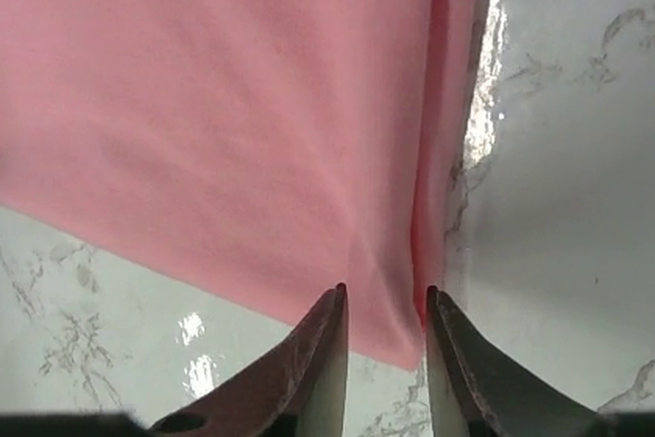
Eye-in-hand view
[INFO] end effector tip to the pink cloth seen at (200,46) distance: 84 millimetres.
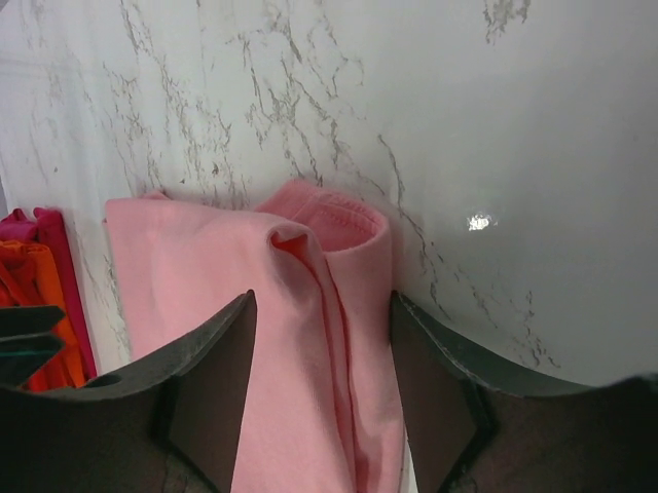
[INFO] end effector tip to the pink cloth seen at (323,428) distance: 48 millimetres.
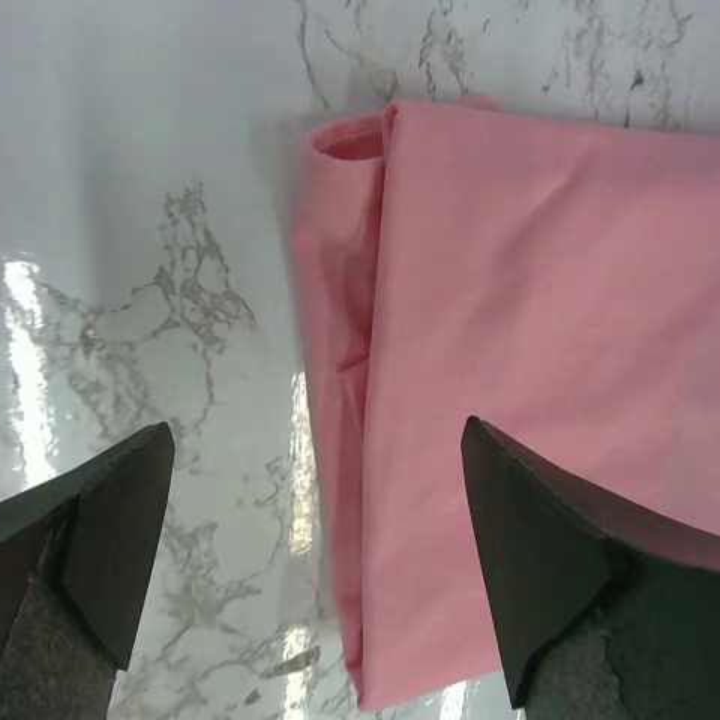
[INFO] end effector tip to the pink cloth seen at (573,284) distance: 107 millimetres.
